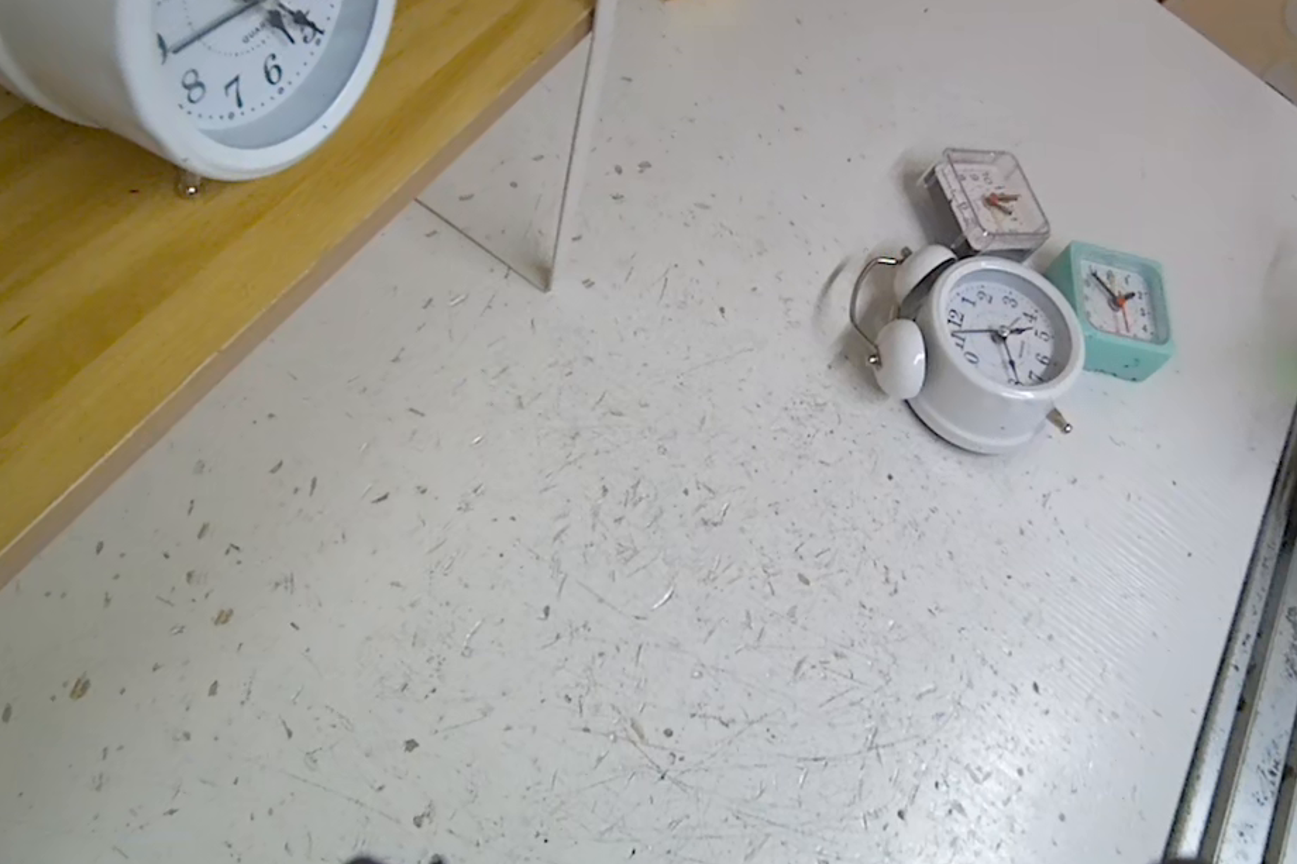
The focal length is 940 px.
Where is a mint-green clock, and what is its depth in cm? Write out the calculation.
Pixel: (1117, 295)
Opposite edges: (1092, 246), (1149, 375)
Size in pixels = √((1149 - 1092)² + (375 - 246)²) = 141 px
Actual size ≈ 7.3 cm
Depth = focal length · actual size / size in pixels = 940 · 7.3 / 141 = 48.7 cm
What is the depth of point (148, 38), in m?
0.182
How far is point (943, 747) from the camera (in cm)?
39.7
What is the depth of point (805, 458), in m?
0.439
